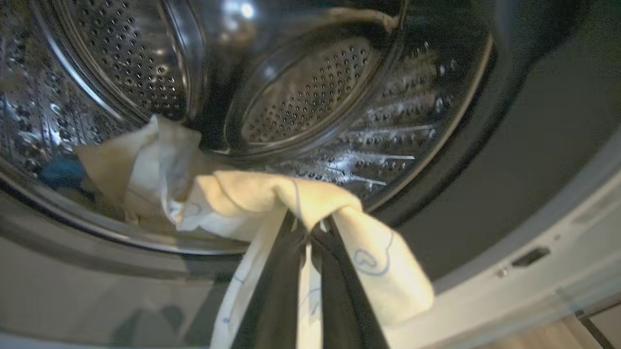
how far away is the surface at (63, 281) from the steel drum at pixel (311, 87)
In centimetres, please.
about 38.6 centimetres
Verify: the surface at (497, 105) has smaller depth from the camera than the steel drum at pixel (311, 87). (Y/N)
Y
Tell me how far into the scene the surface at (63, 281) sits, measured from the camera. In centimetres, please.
about 14.0 centimetres
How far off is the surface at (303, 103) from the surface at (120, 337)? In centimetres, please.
about 38.0 centimetres
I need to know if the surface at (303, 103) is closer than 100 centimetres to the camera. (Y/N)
Y
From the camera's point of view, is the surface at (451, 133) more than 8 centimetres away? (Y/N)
Y
